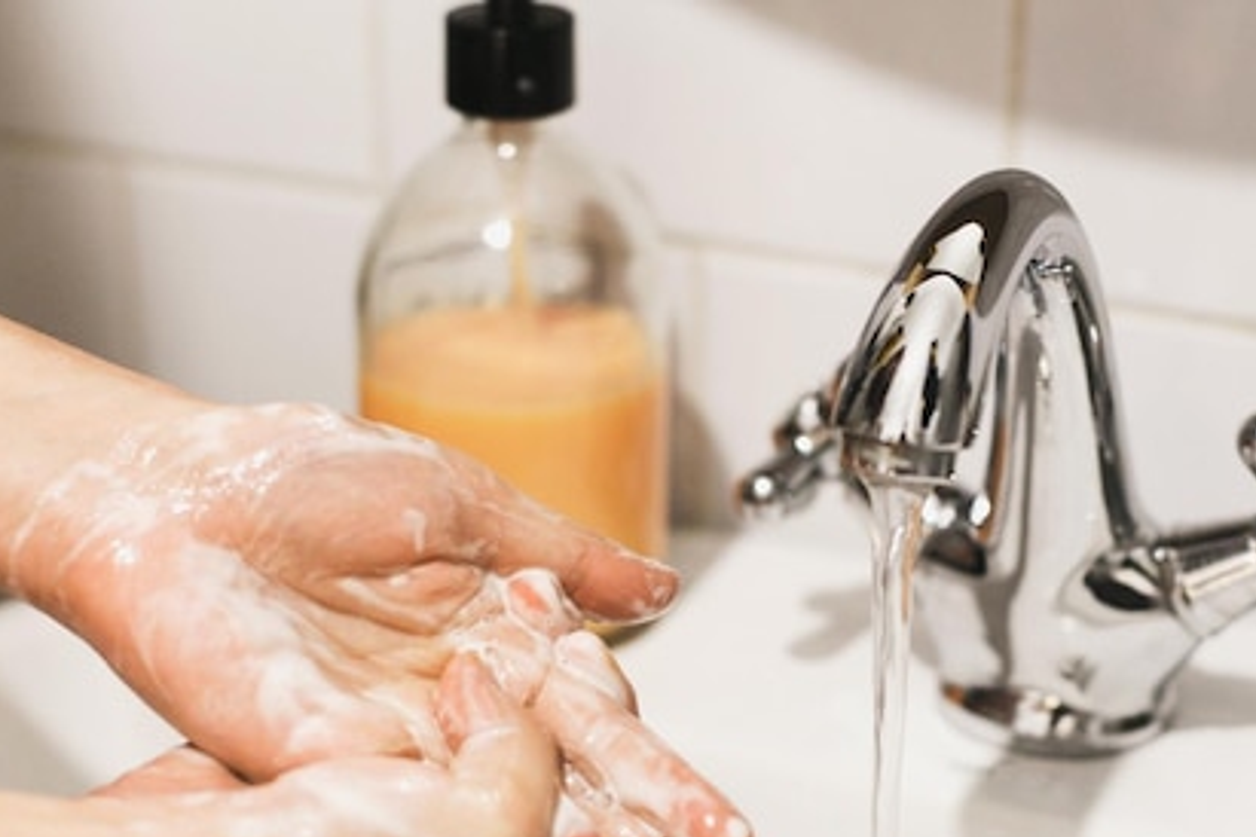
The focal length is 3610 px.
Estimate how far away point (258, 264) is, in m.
0.94
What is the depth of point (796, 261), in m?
0.87
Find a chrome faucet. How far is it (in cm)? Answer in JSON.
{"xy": [1055, 490], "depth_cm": 79.9}
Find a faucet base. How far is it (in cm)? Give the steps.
Location: (1046, 722)
Opposite edges: (945, 707), (1165, 728)
Apparent size = √((1165 − 945)² + (728 − 707)²) = 221 px
Physical size ≈ 5.1 cm
Distance from the camera = focal length × physical size / apparent size = 3610 × 5.1 / 221 = 83.3 cm
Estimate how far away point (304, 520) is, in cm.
73.6
